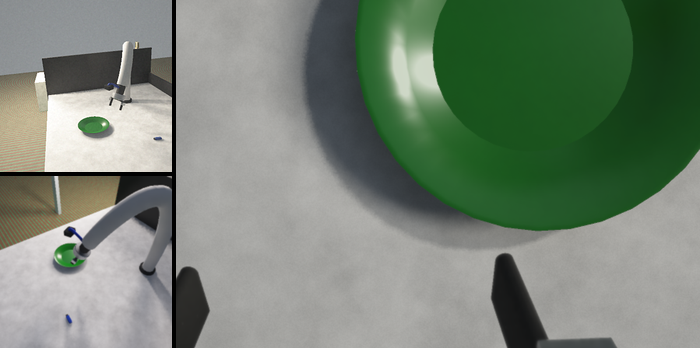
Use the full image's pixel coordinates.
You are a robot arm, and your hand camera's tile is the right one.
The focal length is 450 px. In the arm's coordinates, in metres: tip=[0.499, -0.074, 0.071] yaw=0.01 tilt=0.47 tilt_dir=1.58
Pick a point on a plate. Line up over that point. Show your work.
Plate: at (537, 101)
Where the gripper would land: (364, 218)
Offset right in the picture ≈ 0.100 m
Offset up in the picture ≈ 0.063 m
Picture right, in the arm's axes = (cos(yaw), sin(yaw)) = (cos(0.01), sin(0.01)) = (1.000, 0.010)
Picture up, in the arm's axes = (-sin(yaw), cos(yaw)) = (-0.010, 1.000)
Move = offset right × picture right + offset up × picture up = 0.100 × (1.000, 0.010) + 0.063 × (-0.010, 1.000) = (0.099, 0.064) m
Goal = tip + move = (0.499, -0.074) + (0.099, 0.064) = (0.598, -0.010) m
Distance to move = √(0.099² + 0.064²) = 0.118 m
Lined up before moving (within 0.02 m)? 0.118 ≥ 0.02, so no
